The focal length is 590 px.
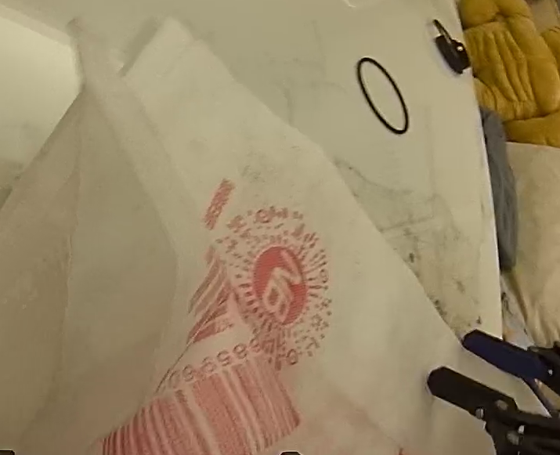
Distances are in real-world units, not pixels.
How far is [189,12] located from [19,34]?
9.6cm

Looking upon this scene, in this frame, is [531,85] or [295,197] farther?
[531,85]

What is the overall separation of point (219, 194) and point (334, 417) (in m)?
0.119

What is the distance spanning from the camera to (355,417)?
287 mm

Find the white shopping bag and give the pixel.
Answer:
(149, 267)

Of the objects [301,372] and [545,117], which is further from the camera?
[545,117]

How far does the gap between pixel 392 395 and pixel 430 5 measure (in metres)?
0.417

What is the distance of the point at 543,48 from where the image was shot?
1500 millimetres

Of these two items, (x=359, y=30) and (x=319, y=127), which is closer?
(x=319, y=127)

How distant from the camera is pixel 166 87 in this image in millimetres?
249

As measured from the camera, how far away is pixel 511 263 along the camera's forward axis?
1244mm

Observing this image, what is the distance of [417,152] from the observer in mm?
421

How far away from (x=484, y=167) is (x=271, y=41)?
284mm

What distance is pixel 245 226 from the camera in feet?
0.861

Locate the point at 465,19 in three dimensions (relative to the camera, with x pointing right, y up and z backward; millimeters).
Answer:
(577, 631, -1633)

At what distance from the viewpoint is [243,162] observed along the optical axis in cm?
27.4

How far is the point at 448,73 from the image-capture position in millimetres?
531

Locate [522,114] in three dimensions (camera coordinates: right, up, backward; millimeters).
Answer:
(677, 326, -1512)
